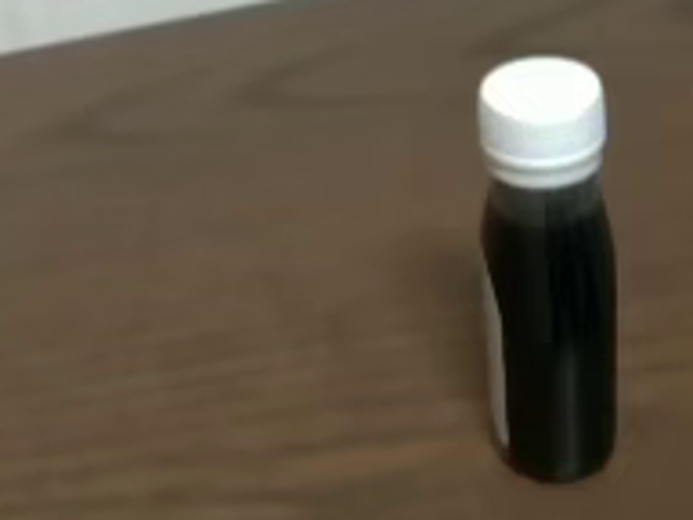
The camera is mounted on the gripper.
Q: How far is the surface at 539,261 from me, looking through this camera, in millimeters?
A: Looks like 290 millimeters.
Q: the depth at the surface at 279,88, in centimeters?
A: Approximately 53.6 centimeters.
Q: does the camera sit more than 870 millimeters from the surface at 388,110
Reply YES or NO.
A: NO
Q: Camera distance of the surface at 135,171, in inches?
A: Close to 19.4 inches.
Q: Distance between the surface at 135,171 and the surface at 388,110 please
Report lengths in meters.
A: ~0.112 meters
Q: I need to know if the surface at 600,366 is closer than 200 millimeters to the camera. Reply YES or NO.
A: NO
